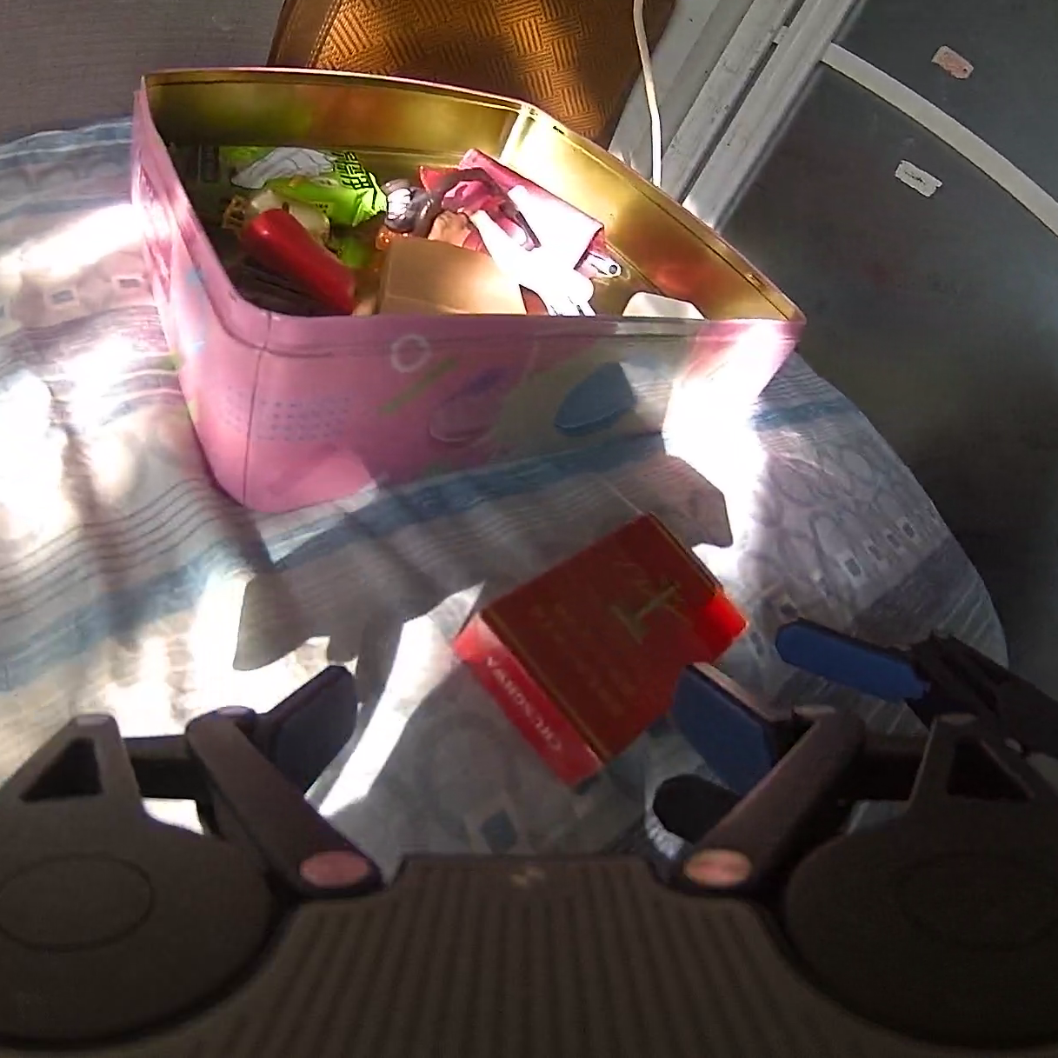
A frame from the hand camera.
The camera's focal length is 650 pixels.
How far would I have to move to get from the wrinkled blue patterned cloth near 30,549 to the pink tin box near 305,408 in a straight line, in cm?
They're about 9.4 cm apart.
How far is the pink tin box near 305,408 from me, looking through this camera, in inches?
I'd say 6.7 in.
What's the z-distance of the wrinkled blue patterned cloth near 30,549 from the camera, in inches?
The camera is 5.8 in from the wrinkled blue patterned cloth near 30,549.
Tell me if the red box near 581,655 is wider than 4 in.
No
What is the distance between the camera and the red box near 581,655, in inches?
7.1 in.
